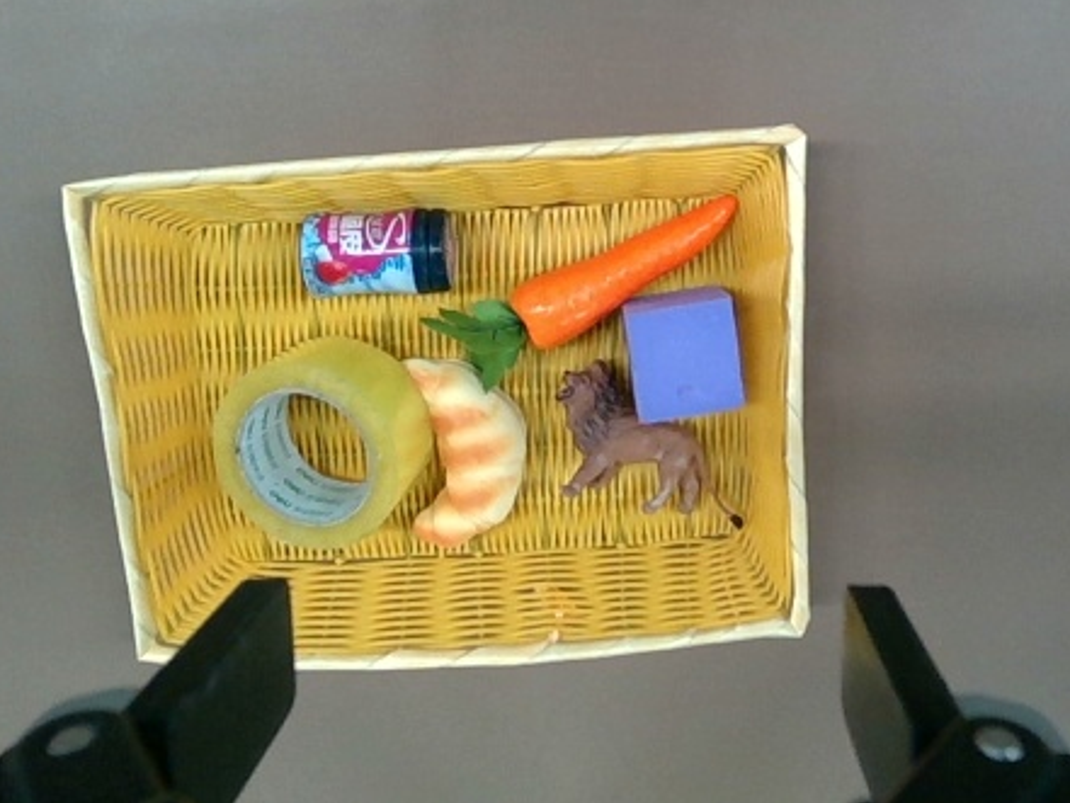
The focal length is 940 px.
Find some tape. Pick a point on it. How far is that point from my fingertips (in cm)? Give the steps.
Where the fingertips would meet: pixel (577, 607), depth ~ 16.4 cm
Tape: pixel (297, 503), depth ~ 53.5 cm
Forward = object depth - fingertip depth = 53.5 - 16.4 = 37.1 cm
Right of the fingertips ~ -18.5 cm
Down from the fingertips ~ 7.7 cm
Straight-line distance = sqrt(forward**2 + right**2 + down**2) = sqrt(37.1**2 + (-18.5)**2 + 7.7**2) = 42.2 cm
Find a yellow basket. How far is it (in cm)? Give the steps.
Pixel: (192, 297)
Edges: (104, 437), (798, 381)
Span in the image = sqrt((798 - 104)**2 + (437 - 381)**2) = 696 px
Real span ~ 37.8 cm
Depth = focal length * real span / span in the image = 940 * 37.8 / 696 = 51.1 cm
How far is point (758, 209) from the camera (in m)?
0.527
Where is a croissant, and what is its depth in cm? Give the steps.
Pixel: (479, 425)
Edges: (464, 365), (472, 537)
Span in the image = sqrt((472 - 464)**2 + (537 - 365)**2) = 172 px
Real span ~ 10.2 cm
Depth = focal length * real span / span in the image = 940 * 10.2 / 172 = 55.7 cm
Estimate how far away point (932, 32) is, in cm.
54.3
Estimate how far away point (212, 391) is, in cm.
56.7
